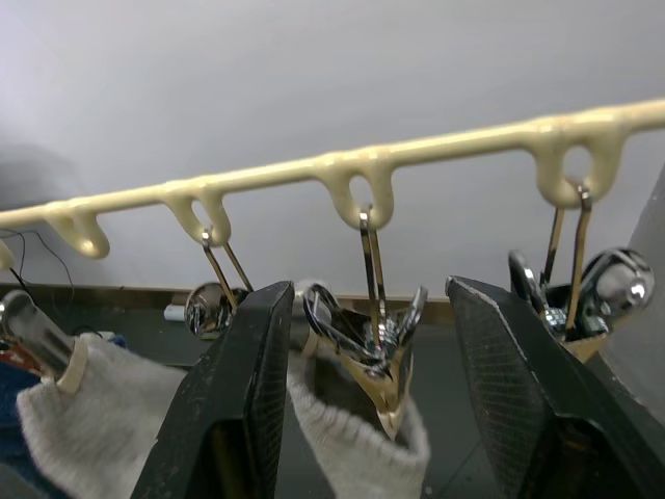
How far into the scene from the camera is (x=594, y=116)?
10.9 centimetres

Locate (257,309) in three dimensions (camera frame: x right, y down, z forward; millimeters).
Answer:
(-16, 12, 82)

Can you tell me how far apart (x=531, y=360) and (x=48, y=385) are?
0.732 feet

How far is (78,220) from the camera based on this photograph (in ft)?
0.52

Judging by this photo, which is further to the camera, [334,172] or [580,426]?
[334,172]

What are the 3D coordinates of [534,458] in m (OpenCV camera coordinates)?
(0.032, 0.033, 0.064)

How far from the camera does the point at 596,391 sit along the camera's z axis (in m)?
0.06

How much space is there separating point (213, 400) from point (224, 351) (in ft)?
0.03

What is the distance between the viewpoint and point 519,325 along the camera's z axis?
7.3cm

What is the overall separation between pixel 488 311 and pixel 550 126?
62 millimetres

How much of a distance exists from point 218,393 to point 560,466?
54 mm

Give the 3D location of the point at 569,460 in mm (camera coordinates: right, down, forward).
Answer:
(35, 32, 61)

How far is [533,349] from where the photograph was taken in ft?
0.22

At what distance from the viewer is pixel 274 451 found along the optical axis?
0.262ft

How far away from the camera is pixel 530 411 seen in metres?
0.07

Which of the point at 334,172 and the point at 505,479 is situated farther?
the point at 334,172

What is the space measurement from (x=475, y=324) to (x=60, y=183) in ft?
3.35

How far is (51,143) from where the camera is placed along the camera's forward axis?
2.745 ft

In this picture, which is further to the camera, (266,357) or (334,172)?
(334,172)

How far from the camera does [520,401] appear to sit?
0.07 metres
